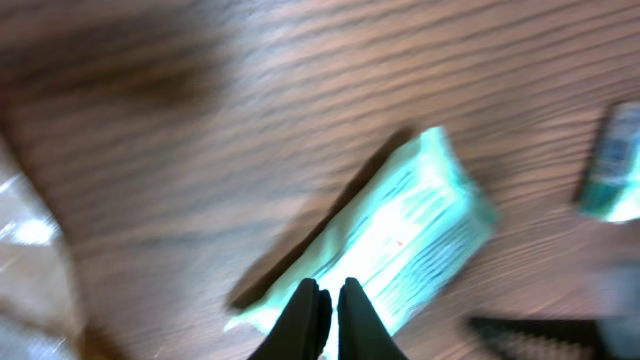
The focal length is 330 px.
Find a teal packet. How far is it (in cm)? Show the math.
Pixel: (610, 196)
Edge pixels: (609, 119), (609, 221)
Apparent size = 221 - 119 = 102 px
Actual size ≈ 6.8 cm
Depth = focal length · actual size / apparent size = 330 · 6.8 / 102 = 22.0 cm
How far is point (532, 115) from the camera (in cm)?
18.4
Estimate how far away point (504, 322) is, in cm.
18.7
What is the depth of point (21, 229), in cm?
10.1
